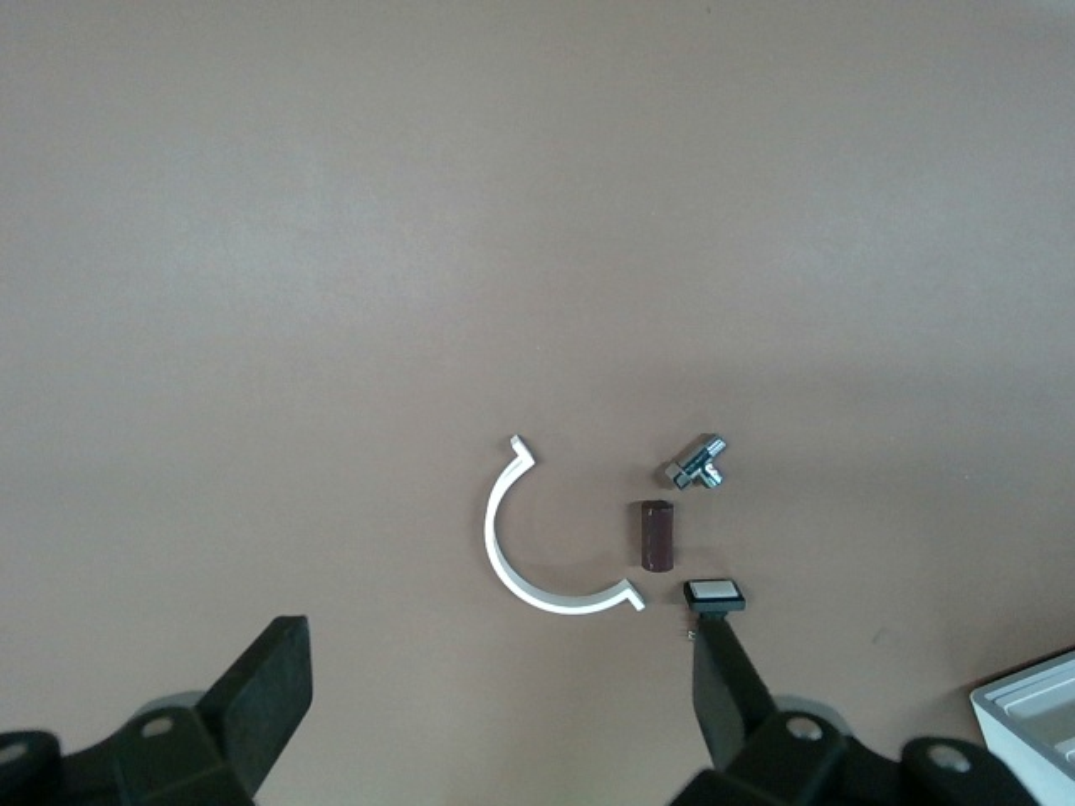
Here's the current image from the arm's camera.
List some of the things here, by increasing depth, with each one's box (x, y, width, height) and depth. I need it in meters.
1. dark brown cylinder: [640, 500, 34, 73], 0.585 m
2. small black rectangular part: [684, 579, 62, 37], 0.597 m
3. white curved plastic part: [484, 435, 161, 180], 0.607 m
4. white plastic tray: [971, 652, 104, 154], 0.625 m

